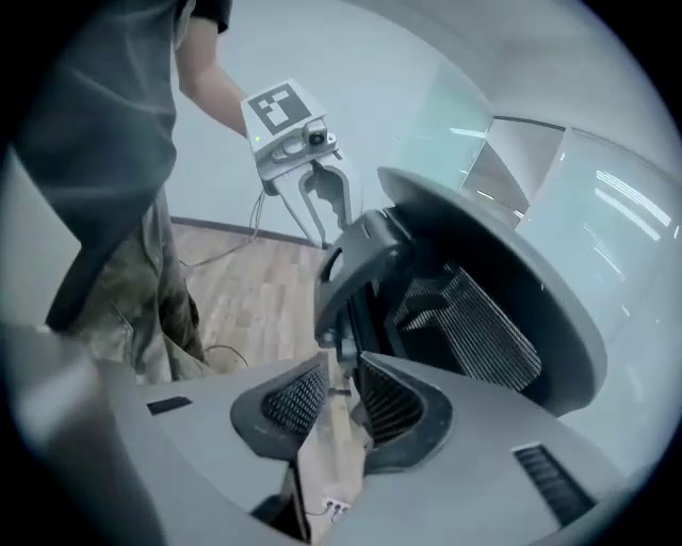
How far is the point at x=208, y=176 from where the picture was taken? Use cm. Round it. 118 cm.
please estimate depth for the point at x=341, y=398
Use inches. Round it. 31 in.
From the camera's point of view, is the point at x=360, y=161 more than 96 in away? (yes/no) No.
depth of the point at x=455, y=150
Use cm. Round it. 129 cm.
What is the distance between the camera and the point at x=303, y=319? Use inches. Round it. 44 in.
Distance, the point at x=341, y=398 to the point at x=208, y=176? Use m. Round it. 2.17 m.
